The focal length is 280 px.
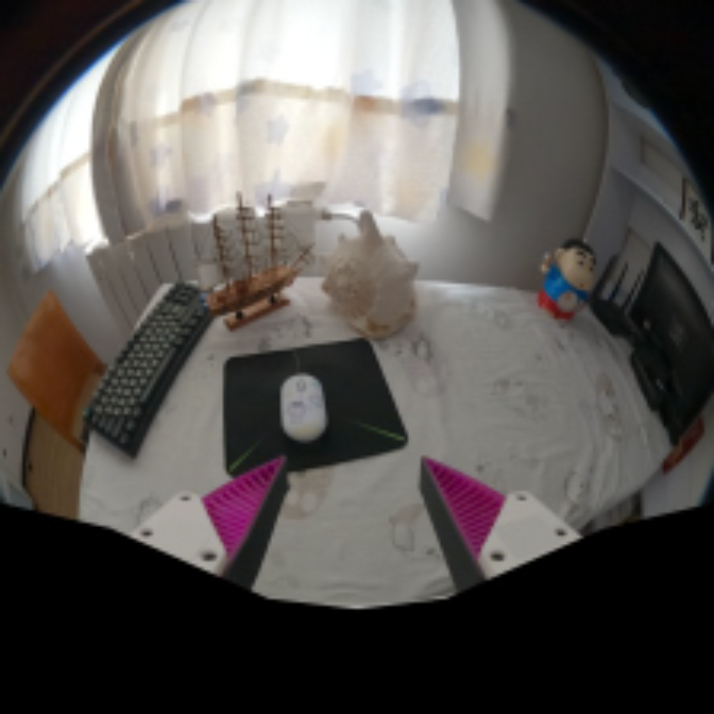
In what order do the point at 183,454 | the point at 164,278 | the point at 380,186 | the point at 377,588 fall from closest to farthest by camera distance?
the point at 377,588 → the point at 183,454 → the point at 380,186 → the point at 164,278

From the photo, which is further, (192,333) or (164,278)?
(164,278)

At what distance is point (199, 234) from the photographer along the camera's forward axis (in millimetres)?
614

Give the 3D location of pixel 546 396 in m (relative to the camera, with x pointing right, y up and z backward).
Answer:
(0.358, -0.078, -0.435)

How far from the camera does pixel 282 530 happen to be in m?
0.272

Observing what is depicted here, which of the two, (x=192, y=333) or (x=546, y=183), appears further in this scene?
(x=546, y=183)

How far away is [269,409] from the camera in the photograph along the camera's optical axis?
37.6cm

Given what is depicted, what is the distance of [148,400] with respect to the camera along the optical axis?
0.322 meters

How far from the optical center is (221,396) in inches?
14.92

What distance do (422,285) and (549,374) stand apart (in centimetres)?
34.8

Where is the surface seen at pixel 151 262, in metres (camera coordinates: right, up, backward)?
(-0.634, 0.286, -0.644)

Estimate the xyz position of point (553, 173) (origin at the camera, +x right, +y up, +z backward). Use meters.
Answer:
(0.623, 0.579, -0.557)

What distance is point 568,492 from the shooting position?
0.308m

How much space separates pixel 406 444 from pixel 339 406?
108 millimetres

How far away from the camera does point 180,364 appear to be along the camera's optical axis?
15.51 inches

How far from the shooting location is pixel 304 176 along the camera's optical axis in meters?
0.620

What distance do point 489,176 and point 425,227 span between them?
0.873 feet

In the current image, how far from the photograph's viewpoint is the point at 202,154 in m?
0.456

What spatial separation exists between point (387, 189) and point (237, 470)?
0.653 m

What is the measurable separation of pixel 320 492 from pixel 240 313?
339 mm

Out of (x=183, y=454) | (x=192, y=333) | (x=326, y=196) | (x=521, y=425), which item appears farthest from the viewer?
(x=326, y=196)

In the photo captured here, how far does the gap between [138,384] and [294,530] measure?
0.314m

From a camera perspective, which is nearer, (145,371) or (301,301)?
(145,371)
